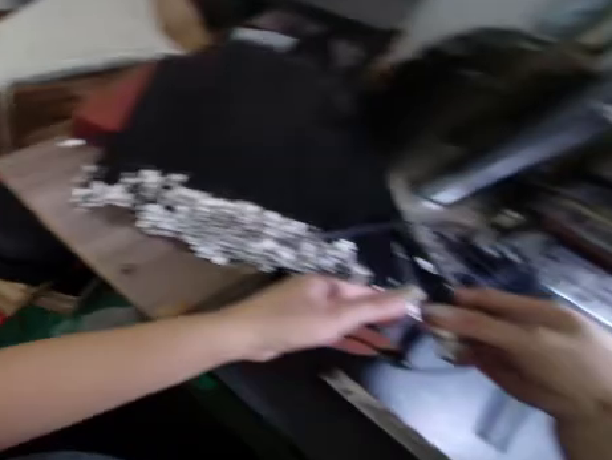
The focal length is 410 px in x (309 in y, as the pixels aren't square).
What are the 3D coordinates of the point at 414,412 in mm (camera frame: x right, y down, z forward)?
(78, 198, 406)

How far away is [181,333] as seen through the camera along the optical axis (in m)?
0.253

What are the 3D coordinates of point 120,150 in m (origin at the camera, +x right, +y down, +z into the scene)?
(-0.163, -0.101, 0.362)

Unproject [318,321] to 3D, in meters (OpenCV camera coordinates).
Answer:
(0.006, 0.078, 0.296)

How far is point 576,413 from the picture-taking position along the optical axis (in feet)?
1.100

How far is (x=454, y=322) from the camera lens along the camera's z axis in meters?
0.360

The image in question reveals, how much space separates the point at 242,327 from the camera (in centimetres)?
27.1

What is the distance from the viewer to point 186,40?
723 millimetres

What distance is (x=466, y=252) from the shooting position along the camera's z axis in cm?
55.5

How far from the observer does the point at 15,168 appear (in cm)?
33.8

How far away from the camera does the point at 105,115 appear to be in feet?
1.258

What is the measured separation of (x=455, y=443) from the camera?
0.408 m
